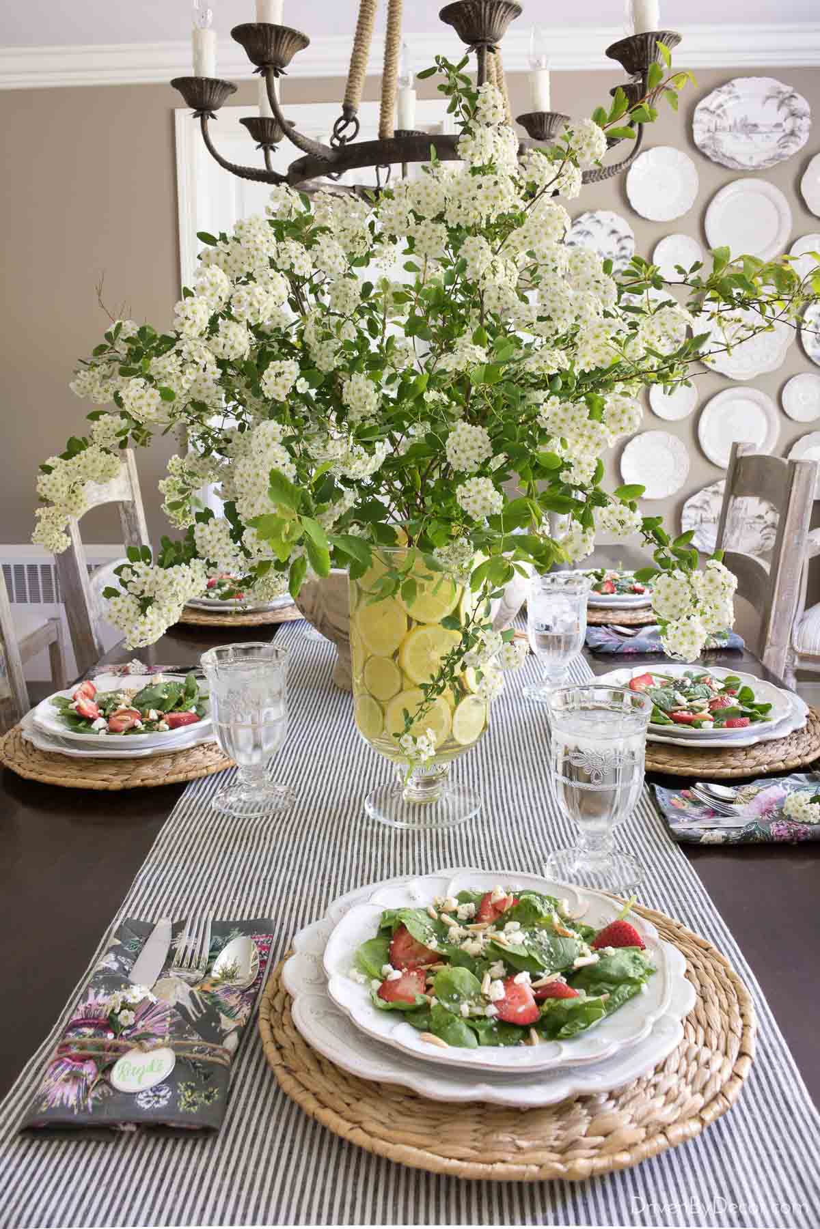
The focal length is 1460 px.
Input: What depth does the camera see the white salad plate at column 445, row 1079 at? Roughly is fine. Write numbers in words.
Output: nine hundred fifty-seven millimetres
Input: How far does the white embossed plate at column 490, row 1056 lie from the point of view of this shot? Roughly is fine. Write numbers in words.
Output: nine hundred fifty-six millimetres
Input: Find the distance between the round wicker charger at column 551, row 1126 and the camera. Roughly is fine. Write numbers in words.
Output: nine hundred thirty-two millimetres
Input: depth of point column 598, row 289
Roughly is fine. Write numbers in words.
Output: one thousand two hundred thirty-eight millimetres
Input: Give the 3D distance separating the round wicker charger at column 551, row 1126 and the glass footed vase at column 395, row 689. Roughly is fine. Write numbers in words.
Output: five hundred fifty-six millimetres
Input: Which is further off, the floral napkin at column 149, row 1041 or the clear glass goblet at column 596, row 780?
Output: the clear glass goblet
